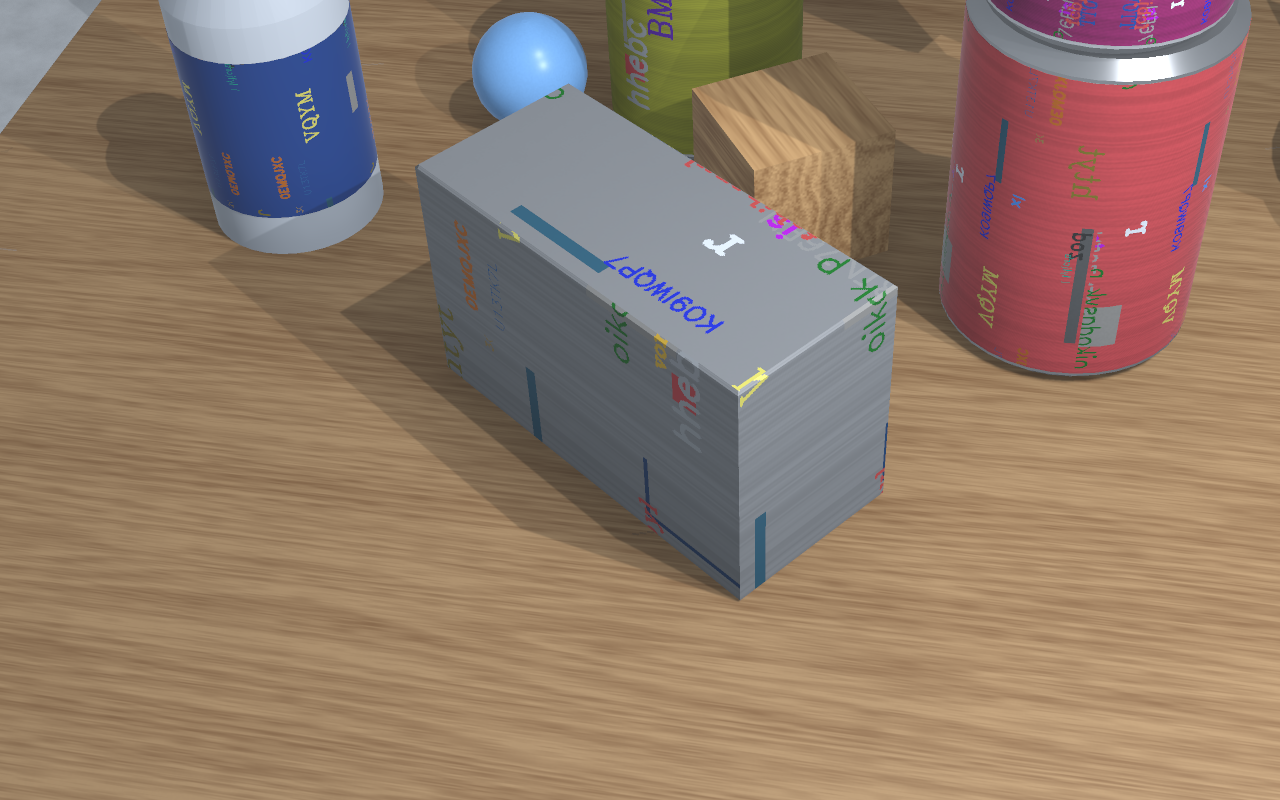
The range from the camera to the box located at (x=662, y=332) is 43.3cm.
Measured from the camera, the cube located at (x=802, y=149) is 53.2cm away.
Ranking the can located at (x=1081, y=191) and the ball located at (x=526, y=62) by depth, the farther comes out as the ball.
